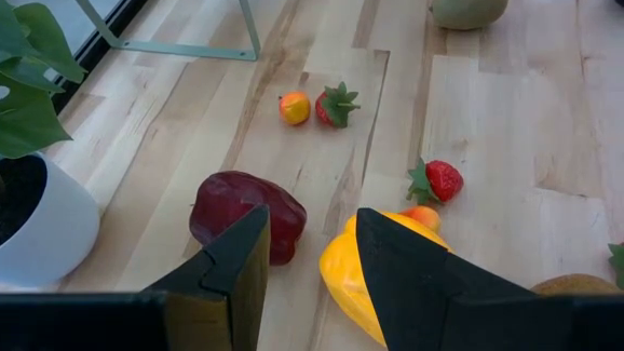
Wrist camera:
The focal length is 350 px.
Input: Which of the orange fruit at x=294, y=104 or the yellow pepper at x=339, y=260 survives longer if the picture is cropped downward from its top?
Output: the yellow pepper
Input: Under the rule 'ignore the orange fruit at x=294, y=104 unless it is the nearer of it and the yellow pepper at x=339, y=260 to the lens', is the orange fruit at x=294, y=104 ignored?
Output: yes
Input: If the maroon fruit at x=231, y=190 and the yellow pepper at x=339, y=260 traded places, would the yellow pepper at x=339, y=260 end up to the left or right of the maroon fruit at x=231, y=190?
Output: left
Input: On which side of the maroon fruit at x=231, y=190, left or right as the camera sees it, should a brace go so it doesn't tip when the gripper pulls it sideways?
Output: right
